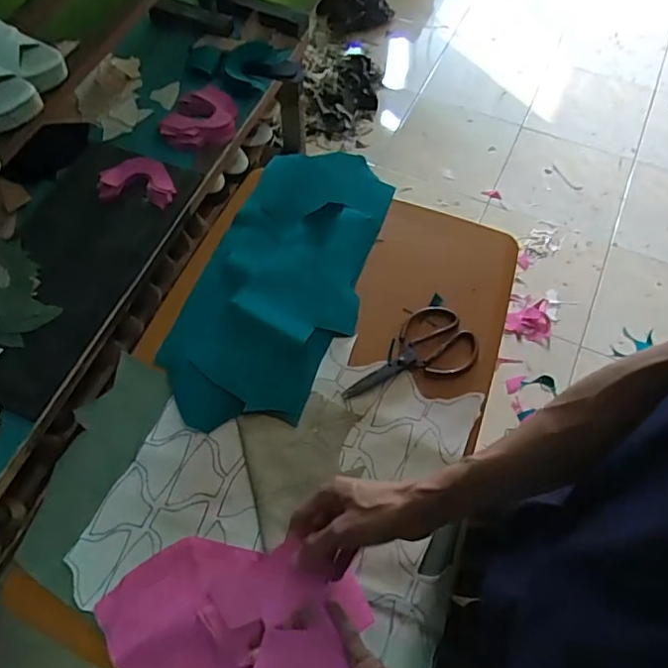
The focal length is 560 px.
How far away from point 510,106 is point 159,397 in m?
1.784

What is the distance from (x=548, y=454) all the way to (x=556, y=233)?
4.867ft

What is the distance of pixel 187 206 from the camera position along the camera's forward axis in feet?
3.567

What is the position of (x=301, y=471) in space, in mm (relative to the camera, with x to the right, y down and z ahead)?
(-40, 172, 694)

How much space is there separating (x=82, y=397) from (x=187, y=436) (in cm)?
45.5

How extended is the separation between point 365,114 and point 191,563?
1.737 meters

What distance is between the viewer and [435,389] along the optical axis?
74.4cm

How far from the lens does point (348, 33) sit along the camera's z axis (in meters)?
2.206

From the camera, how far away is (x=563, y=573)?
1.205 ft

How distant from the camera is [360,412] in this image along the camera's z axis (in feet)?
2.399

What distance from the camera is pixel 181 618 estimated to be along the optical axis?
1.991ft

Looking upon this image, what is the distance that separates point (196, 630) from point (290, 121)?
1.298 m

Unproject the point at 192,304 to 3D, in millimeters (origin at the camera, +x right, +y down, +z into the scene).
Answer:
(-202, -42, 794)

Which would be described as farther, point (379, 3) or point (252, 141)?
point (379, 3)

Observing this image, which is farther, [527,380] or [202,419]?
[527,380]

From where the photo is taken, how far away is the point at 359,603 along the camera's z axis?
61.4 cm

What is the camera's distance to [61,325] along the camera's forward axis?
1008 millimetres

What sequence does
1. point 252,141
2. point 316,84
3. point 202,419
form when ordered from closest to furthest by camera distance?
point 202,419, point 252,141, point 316,84

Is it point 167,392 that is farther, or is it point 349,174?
point 349,174

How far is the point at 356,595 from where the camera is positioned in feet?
2.027

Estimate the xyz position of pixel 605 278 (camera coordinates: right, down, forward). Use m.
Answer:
(0.820, -0.166, 1.691)

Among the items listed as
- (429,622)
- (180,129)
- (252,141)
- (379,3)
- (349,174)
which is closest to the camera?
(429,622)

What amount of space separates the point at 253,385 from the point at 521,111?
1732mm
